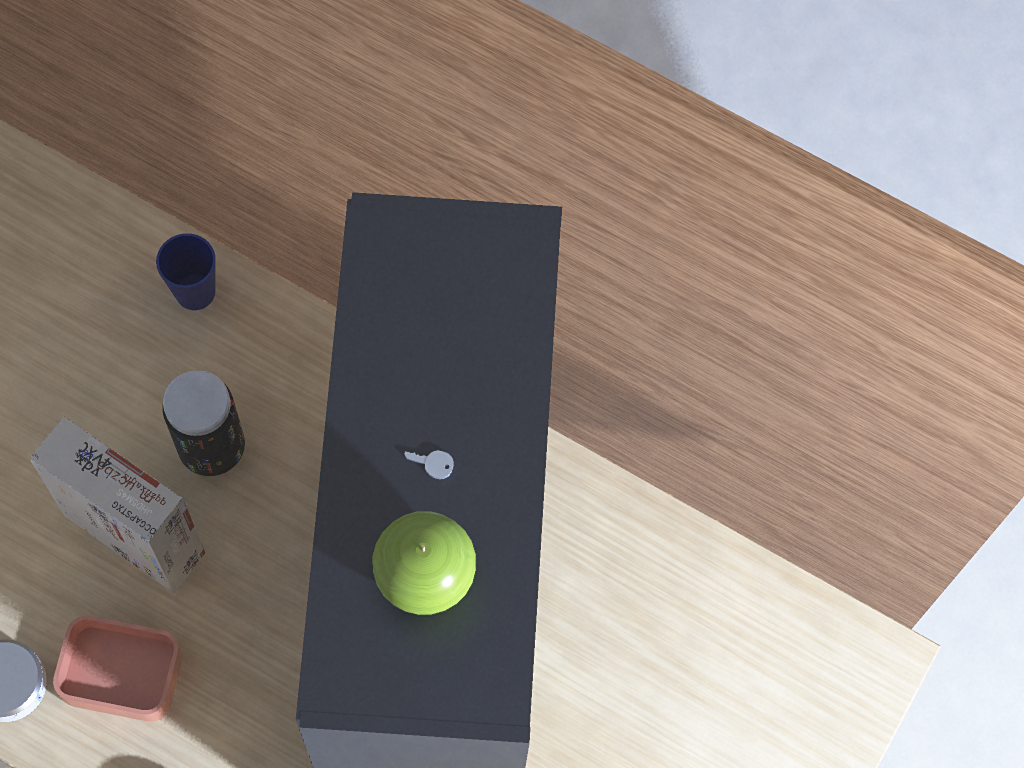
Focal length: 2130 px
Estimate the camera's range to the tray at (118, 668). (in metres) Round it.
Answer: roughly 2.3 m
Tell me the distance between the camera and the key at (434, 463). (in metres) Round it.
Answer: roughly 1.7 m
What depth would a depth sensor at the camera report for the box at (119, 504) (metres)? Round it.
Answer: roughly 2.2 m
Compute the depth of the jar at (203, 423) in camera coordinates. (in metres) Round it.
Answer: roughly 2.3 m
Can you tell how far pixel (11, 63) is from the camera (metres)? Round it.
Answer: roughly 3.1 m
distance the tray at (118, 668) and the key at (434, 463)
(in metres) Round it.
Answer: roughly 0.7 m
